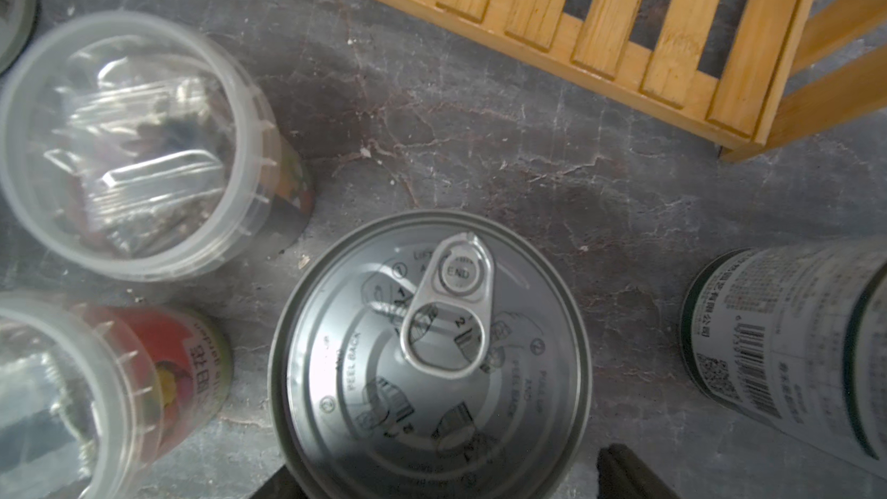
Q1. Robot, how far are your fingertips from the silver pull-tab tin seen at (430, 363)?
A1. It measures 34 mm.

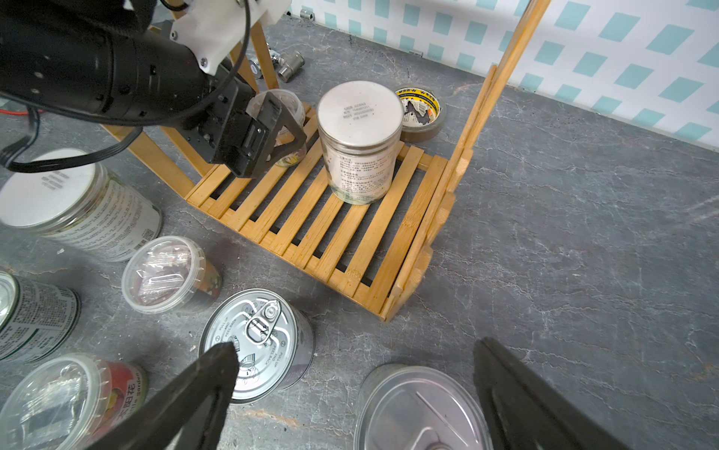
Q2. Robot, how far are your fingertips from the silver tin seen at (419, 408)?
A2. It measures 81 mm.

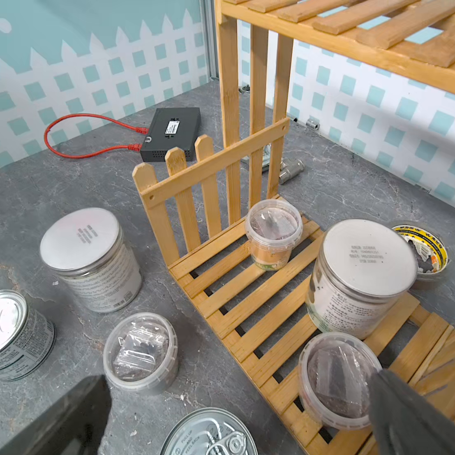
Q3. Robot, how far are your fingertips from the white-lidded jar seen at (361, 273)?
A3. It measures 192 mm.

